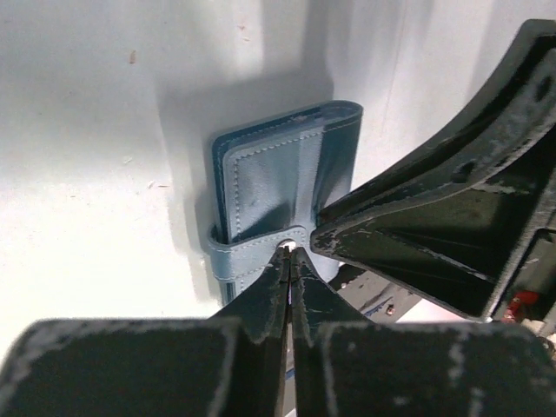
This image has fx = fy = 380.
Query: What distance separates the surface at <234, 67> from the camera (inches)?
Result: 5.4
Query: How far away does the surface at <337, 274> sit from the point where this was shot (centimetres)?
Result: 26.3
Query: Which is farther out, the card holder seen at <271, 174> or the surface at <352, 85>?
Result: surface at <352, 85>
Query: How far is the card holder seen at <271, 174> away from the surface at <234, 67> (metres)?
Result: 0.043
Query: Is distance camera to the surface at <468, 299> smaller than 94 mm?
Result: no
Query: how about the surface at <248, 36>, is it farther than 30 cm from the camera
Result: no
